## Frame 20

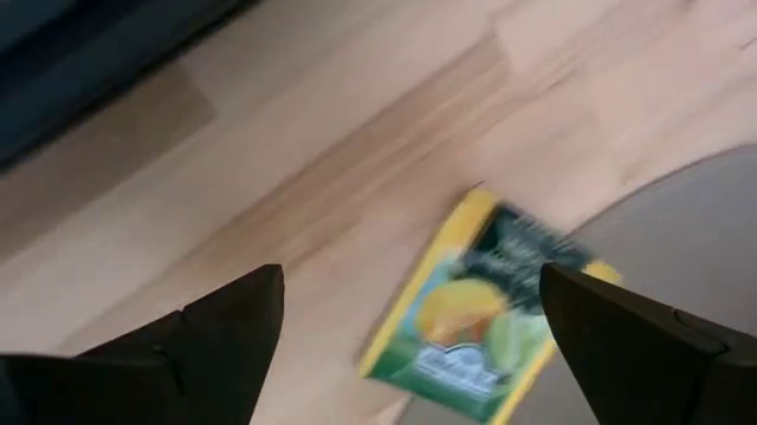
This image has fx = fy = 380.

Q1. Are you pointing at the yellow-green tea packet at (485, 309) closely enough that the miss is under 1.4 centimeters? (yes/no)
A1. no

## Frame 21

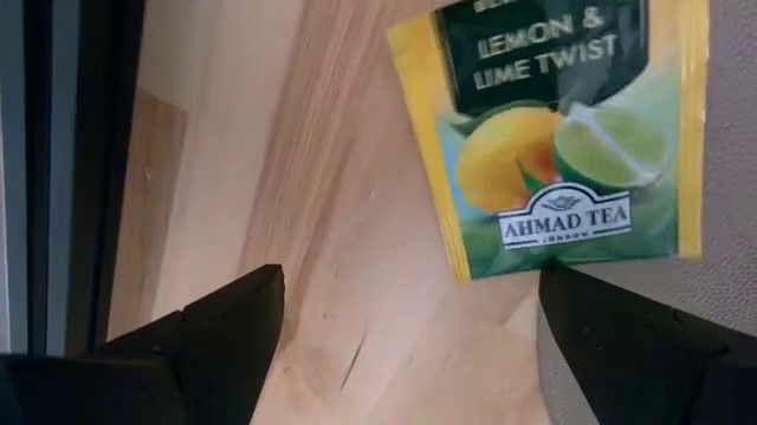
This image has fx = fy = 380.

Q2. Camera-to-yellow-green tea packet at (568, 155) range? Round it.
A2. approximately 9 centimeters

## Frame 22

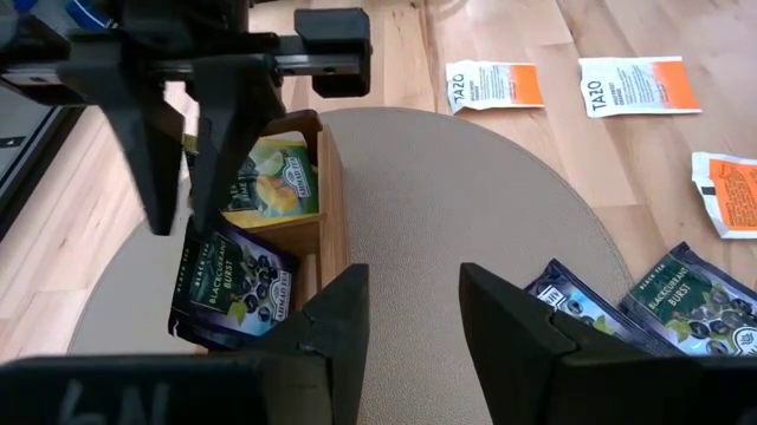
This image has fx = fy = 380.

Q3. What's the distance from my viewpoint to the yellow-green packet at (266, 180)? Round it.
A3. approximately 26 centimeters

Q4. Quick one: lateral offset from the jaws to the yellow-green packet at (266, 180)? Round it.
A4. left: 9 centimeters

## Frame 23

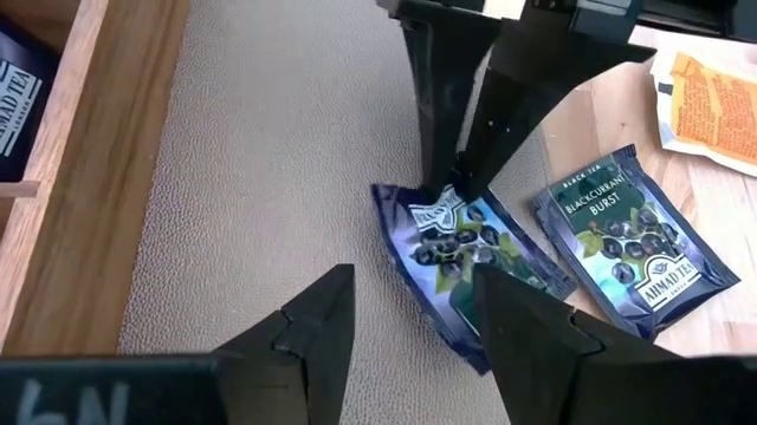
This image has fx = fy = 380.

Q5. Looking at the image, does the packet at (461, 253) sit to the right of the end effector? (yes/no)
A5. yes

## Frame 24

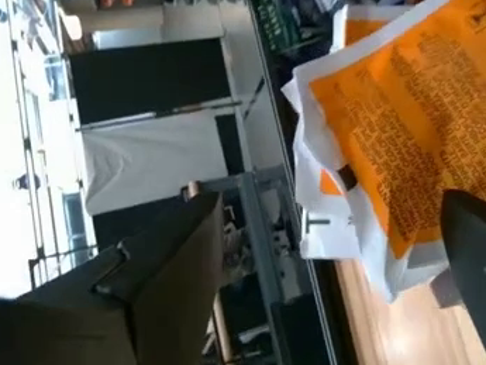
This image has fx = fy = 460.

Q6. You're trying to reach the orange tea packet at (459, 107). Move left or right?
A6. right

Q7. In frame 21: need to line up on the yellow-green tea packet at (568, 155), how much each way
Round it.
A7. right: 4 centimeters; up: 4 centimeters

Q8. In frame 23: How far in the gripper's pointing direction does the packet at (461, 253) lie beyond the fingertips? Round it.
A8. approximately 5 centimeters

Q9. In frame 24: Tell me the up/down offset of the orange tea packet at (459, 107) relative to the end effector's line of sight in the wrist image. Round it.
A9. up: 2 centimeters

